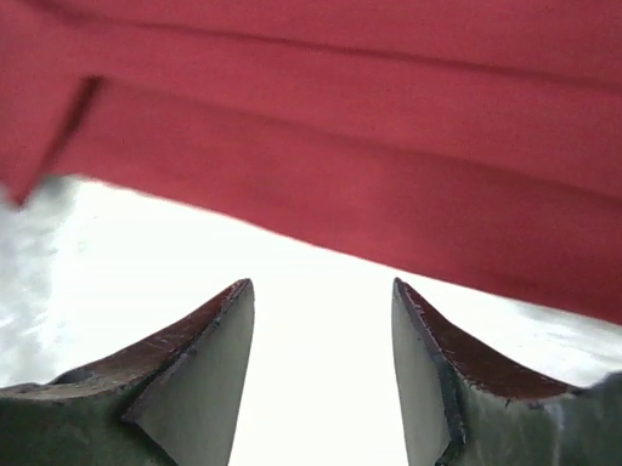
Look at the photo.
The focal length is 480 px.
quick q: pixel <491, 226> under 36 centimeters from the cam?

yes

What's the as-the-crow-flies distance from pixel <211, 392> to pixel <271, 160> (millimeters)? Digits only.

134

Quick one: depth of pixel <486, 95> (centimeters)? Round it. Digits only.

17

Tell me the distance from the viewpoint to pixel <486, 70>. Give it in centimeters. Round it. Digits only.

17

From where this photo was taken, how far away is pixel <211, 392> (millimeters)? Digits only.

104

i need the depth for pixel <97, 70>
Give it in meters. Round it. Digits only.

0.26

